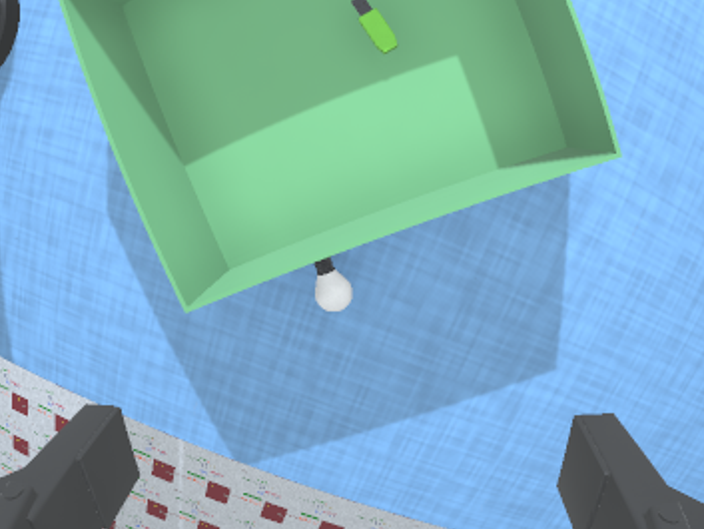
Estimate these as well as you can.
To point the jaws dead-on at the bin near (290,68), how much should they move horizontally and vertically in the end effector's frame?
[A] 5 centimeters to the right / 10 centimeters up [B] 5 centimeters to the right / 10 centimeters down [C] 5 centimeters to the left / 10 centimeters up [D] 5 centimeters to the left / 10 centimeters down
Answer: [C]
Which is nearer to the fingers' tips: the bulb near (332,286) or the plug near (375,24)?
[A] the plug [B] the bulb
Answer: [B]
How far does the hand need to go straight ahead to be even with the bin near (290,68)?
[A] 41 centimeters [B] 23 centimeters [C] 74 centimeters
Answer: [B]
left or right of the jaws: point (88,320)
[A] right [B] left
Answer: [B]
